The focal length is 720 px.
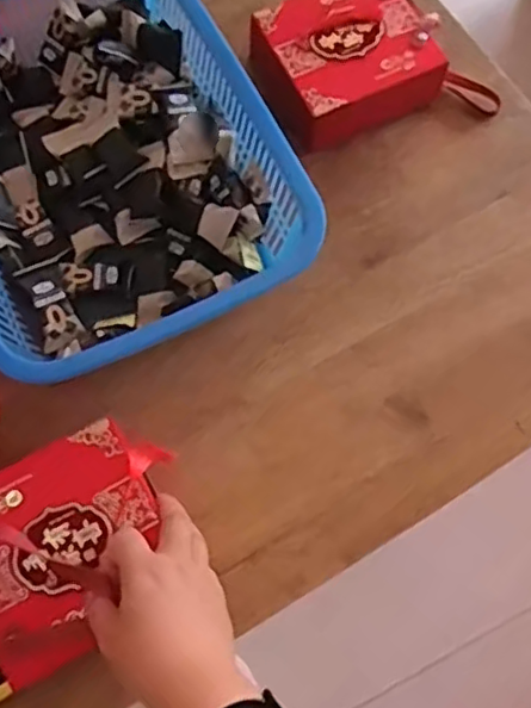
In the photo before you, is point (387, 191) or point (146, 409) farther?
point (387, 191)

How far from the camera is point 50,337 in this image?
0.58m

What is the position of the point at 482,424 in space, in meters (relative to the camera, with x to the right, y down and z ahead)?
(0.173, 0.056, 0.595)

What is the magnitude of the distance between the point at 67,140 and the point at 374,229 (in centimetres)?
29.0

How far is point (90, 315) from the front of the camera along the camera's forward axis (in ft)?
1.95

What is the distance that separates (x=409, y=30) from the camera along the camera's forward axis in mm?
649

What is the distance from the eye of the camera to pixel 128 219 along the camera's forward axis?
0.60 metres

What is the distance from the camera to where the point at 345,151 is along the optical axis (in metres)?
0.67

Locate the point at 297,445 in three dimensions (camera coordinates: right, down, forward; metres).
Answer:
(0.025, 0.073, 0.586)

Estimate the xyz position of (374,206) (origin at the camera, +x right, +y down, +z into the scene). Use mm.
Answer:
(99, -135, 655)

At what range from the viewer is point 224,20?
0.71m

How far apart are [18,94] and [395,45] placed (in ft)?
1.17

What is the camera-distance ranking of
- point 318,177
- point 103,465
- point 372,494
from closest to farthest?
point 103,465
point 372,494
point 318,177

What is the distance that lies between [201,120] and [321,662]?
3.023ft

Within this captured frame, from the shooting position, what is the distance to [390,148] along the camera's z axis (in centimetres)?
67.8

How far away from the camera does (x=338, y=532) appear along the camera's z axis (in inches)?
22.16

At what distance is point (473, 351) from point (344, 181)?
0.19 m

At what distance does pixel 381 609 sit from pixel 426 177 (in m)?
0.81

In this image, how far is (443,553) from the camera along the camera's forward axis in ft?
4.16

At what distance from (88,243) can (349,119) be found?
257 mm

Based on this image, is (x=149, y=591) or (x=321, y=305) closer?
(x=149, y=591)

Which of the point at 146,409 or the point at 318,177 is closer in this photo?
the point at 146,409

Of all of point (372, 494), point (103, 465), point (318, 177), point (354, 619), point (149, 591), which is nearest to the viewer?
point (149, 591)
